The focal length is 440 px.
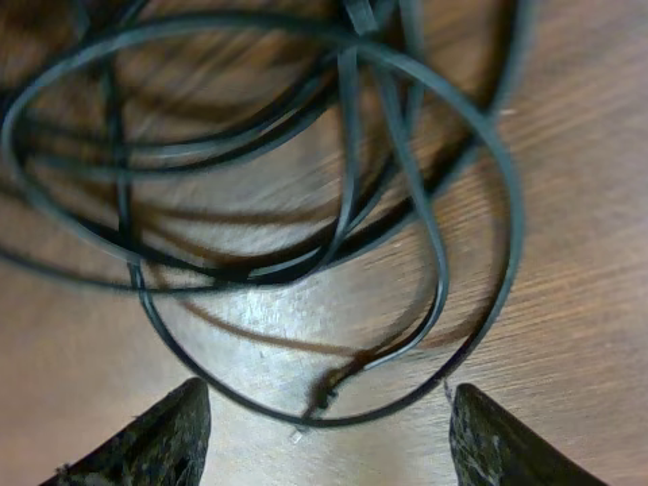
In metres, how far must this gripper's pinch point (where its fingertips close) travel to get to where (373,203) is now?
0.05

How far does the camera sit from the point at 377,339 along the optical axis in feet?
0.47

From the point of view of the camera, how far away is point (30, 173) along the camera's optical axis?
13.0 centimetres

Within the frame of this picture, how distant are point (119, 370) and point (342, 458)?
0.342ft

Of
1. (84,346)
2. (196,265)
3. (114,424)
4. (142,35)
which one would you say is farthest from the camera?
(114,424)

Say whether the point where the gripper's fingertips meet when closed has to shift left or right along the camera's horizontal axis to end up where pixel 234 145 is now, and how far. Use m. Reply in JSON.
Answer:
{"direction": "left", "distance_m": 0.024}

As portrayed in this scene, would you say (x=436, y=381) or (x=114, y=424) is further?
(x=114, y=424)

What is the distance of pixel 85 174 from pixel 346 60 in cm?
8.3

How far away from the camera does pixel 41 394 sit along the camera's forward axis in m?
0.21

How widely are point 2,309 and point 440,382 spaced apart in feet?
0.57

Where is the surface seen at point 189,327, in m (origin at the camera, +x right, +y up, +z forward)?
(-0.048, -0.030, 0.159)

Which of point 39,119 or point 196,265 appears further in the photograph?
point 196,265

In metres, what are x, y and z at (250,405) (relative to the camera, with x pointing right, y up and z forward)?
(-0.030, -0.067, 0.180)

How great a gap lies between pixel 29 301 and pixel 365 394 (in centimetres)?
13.3

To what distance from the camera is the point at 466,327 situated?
133mm

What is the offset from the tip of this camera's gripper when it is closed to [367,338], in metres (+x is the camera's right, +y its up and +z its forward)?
(0.013, 0.003, 0.049)

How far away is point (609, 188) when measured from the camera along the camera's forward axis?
0.10 metres

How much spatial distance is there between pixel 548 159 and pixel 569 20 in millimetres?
29

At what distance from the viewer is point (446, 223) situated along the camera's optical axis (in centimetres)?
11.2

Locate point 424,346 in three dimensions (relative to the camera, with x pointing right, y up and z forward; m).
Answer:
(0.033, -0.033, 0.141)

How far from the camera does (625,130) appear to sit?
9.0 cm

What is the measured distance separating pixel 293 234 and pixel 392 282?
3.2cm

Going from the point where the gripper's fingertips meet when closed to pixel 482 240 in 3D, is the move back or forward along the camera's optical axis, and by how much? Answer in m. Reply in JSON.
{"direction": "forward", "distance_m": 0.018}

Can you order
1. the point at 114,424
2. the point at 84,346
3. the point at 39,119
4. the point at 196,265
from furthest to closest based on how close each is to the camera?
the point at 114,424 → the point at 84,346 → the point at 196,265 → the point at 39,119

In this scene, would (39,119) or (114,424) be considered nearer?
(39,119)

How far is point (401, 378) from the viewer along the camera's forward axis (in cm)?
15.4

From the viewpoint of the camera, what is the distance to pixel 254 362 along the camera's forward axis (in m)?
0.17
